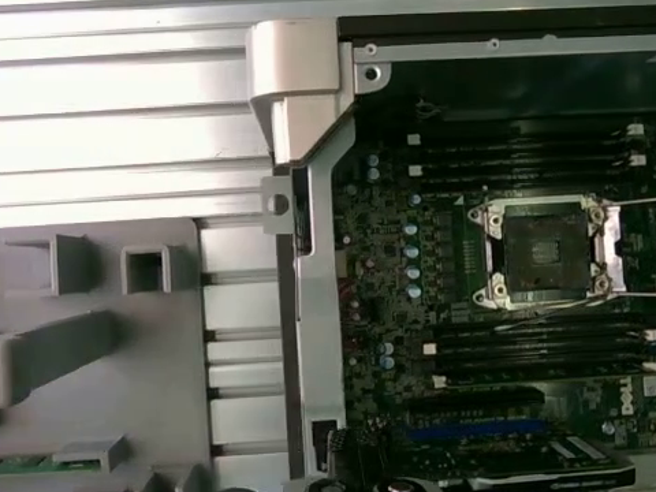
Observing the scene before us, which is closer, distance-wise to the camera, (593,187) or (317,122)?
(317,122)

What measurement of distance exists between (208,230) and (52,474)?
7.78 inches

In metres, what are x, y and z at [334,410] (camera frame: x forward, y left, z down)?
(0.210, -0.002, 0.064)

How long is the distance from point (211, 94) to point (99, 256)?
13.7 centimetres

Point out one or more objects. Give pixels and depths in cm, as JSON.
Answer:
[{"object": "case wall", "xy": [304, 220], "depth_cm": 22.8}, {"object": "socket", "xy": [541, 254], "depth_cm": 36.4}]

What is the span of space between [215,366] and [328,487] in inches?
10.69

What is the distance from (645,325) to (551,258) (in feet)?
0.255

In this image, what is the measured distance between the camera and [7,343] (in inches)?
9.17

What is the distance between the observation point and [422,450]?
332mm

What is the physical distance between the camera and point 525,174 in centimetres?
36.6

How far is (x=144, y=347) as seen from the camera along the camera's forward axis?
0.371 m

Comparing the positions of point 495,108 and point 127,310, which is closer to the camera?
point 495,108

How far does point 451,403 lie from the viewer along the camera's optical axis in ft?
1.186

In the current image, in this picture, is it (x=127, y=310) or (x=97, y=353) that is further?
(x=127, y=310)

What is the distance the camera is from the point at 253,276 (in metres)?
0.380

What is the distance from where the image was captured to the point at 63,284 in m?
0.338

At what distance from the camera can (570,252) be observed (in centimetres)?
36.4

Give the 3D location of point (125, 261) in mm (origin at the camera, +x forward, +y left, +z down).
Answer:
(332, 125, 10)
